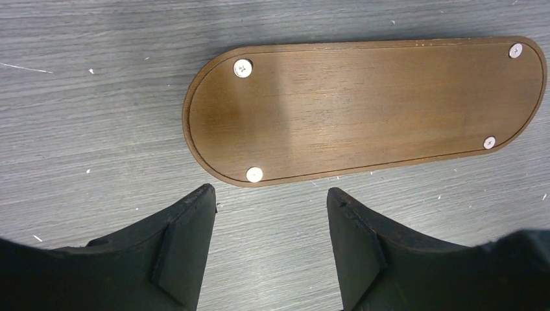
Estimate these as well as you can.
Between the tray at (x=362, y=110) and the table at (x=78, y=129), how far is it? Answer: 20.7 cm
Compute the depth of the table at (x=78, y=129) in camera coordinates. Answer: 19.6 cm
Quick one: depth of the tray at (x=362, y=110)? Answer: 21.2 cm
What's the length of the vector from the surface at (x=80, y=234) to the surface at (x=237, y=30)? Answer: 20.1 cm
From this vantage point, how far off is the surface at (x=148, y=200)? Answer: 22.6 cm
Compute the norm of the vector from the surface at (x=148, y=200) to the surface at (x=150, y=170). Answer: 2.6 cm
